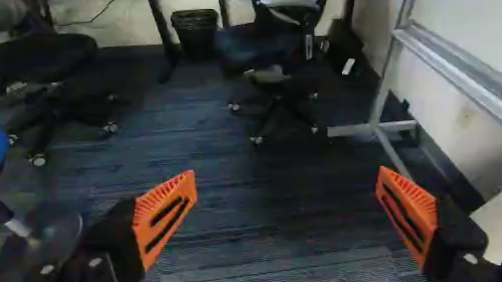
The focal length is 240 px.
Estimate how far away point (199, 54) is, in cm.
217.5
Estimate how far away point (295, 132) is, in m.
1.464
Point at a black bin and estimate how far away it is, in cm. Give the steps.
Position in the image: (196, 34)
Edges: (193, 10), (193, 60)
Span in the image = 60 - 10 = 50 px
Actual span ≈ 42.8 cm
Distance from the camera = focal length × actual span / span in the image = 240 × 42.8 / 50 = 205.4 cm
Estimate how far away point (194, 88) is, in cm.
185.9
